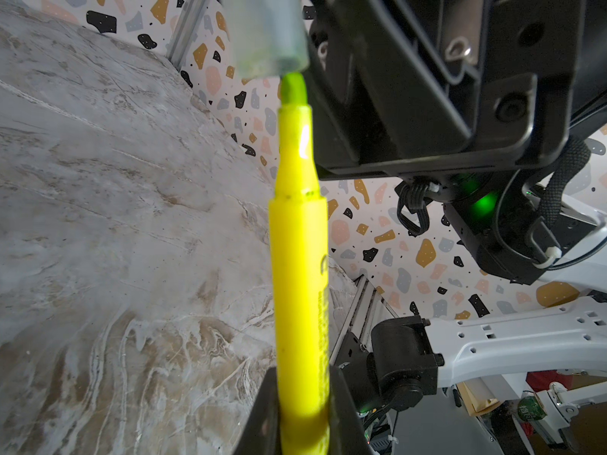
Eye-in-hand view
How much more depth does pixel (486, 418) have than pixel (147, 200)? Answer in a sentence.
With pixel (147, 200) set to zero depth, pixel (486, 418) sits at 0.284 m.
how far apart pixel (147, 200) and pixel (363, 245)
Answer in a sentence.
The vector from pixel (147, 200) to pixel (363, 245) has a length of 0.477 m.
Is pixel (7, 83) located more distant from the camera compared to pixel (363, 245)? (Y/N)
N
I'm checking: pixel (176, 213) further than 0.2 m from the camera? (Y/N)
Y
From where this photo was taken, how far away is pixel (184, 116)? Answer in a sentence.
Relative to the camera, pixel (184, 116) sits at a depth of 0.546 m.
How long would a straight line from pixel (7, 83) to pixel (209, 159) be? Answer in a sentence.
The distance of pixel (7, 83) from pixel (209, 159) is about 0.259 m.
